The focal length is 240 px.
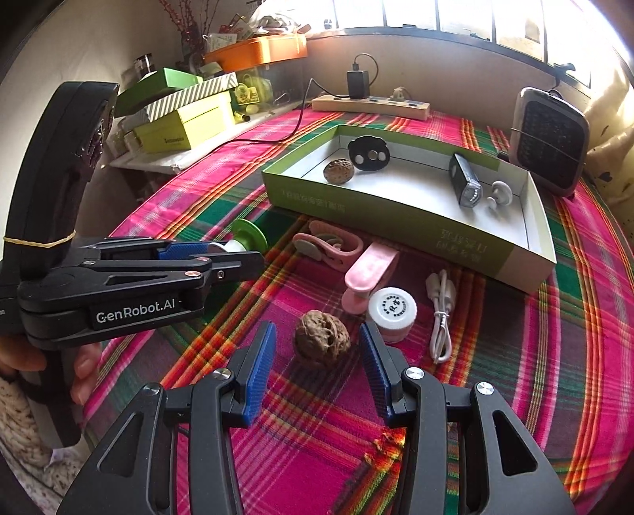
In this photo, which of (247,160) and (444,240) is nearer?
(444,240)

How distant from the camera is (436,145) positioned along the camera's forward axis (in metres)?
0.23

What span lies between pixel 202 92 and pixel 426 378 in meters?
0.58

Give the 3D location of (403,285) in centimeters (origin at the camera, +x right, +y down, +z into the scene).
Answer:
(5.9, 1.2, 15.4)

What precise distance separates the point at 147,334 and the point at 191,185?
0.738 ft

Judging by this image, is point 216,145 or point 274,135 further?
point 216,145

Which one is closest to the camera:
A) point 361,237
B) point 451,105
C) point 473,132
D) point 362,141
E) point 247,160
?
point 361,237

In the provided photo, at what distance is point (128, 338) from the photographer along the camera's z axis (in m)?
0.15

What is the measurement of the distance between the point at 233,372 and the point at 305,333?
0.04m

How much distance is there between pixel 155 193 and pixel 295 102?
0.49 metres

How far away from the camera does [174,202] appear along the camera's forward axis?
0.28 metres

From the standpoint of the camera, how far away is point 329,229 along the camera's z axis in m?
0.17

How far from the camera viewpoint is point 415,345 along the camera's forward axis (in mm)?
125

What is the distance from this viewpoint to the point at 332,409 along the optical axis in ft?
0.36

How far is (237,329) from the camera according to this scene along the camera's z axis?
0.483 ft

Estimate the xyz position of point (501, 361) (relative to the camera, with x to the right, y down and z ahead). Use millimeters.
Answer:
(112, 57, 107)

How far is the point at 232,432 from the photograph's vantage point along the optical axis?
4.08 inches

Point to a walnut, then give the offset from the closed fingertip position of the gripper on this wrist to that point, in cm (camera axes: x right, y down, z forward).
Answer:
[322, 339], offset (0.2, -0.3, -2.0)
